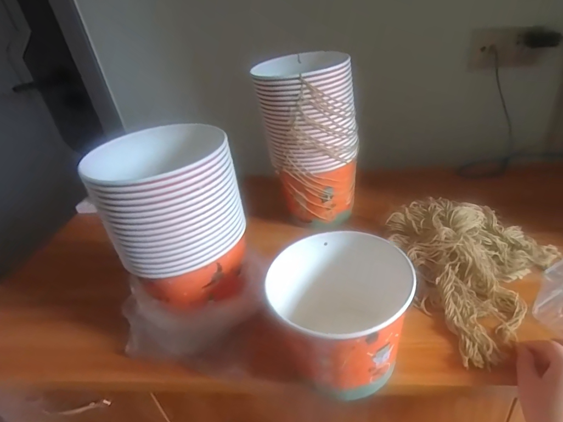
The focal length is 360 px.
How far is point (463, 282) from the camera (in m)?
0.529
